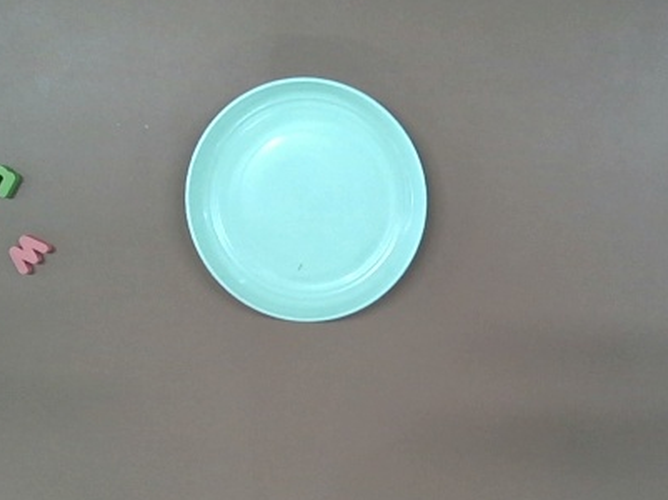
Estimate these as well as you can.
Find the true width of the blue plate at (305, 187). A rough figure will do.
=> 20 cm
